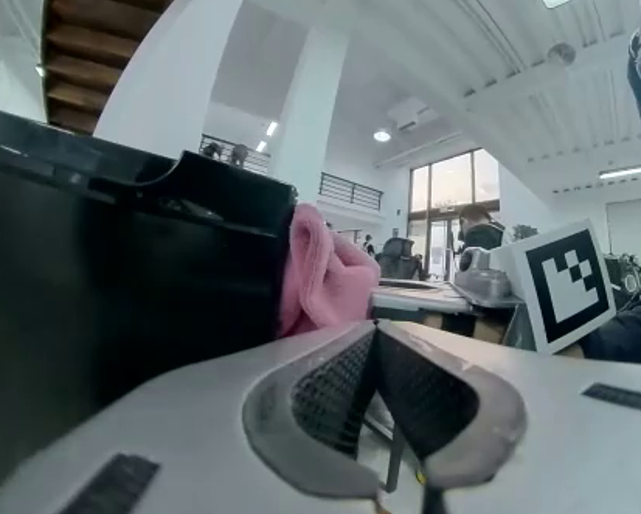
Operator: Let me know the depth of pixel [565, 76].
Robot: 0.812 m
Operator: camera to pixel [277, 145] distance pls
Robot: 1.056 m
Operator: What's the depth of pixel [304, 112] in this frame?
Robot: 1.002 m
Operator: Can you tell how far pixel [575, 111] is from the camera?
Robot: 1.219 m
